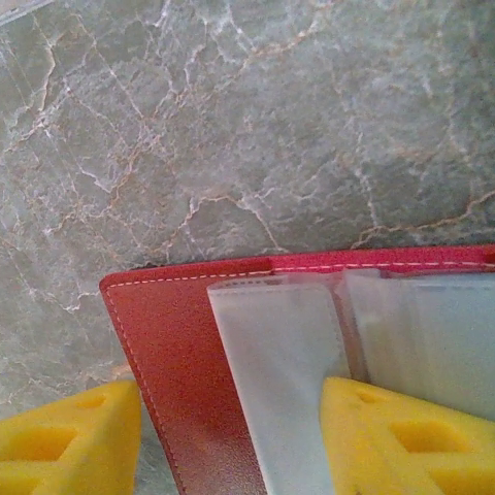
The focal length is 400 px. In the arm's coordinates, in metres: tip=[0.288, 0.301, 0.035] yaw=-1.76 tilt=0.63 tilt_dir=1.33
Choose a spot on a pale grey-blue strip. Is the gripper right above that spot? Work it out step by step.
Pale grey-blue strip: pixel (277, 356)
Spot straight below the gripper: (251, 373)
Offset right in the image ≈ 0.007 m
Offset up in the image ≈ 0.007 m
Image right, in the arm's axes = (cos(yaw), sin(yaw)) = (cos(-1.76), sin(-1.76)) = (-0.188, -0.982)
Image up, in the arm's axes = (-sin(yaw), cos(yaw)) = (0.982, -0.188)
Move = offset right × image right + offset up × image up = 0.007 × (-0.188, -0.982) + 0.007 × (0.982, -0.188) = (0.006, -0.008) m
Goal = tip + move = (0.288, 0.301) + (0.006, -0.008) = (0.294, 0.293) m
Distance to move = √(0.006² + (-0.008)²) = 0.010 m
Lined up (within 0.02 m)? 0.010 < 0.02, so yes
